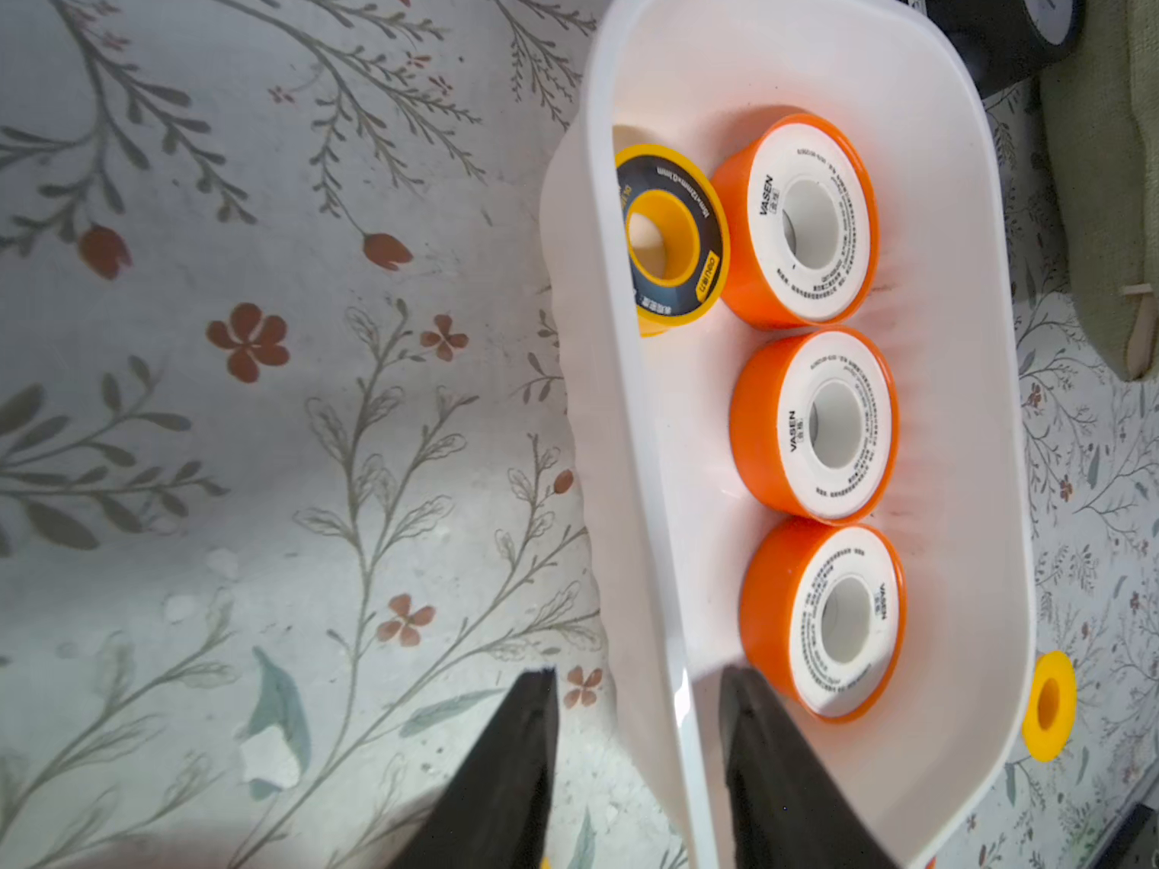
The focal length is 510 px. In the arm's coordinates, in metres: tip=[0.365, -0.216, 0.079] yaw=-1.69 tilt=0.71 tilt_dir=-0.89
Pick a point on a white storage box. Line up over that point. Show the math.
White storage box: pixel (731, 41)
Where the gripper would land: (534, 587)
Error right in the image: about 0.049 m
Error up in the image: about 0.154 m
Image right, in the arm's axes = (cos(yaw), sin(yaw)) = (cos(-1.69), sin(-1.69)) = (-0.119, -0.993)
Image up, in the arm's axes = (-sin(yaw), cos(yaw)) = (0.993, -0.119)
Move = error right * image right + error up * image up = 0.049 * (-0.119, -0.993) + 0.154 * (0.993, -0.119) = (0.147, -0.067) m
Target = tip + move = (0.365, -0.216) + (0.147, -0.067) = (0.512, -0.283) m
Length of the move = sqrt(0.147^2 + (-0.067)^2) = 0.162 m
Lined up to begin with (within 0.02 m)? 0.162 >= 0.02, so no
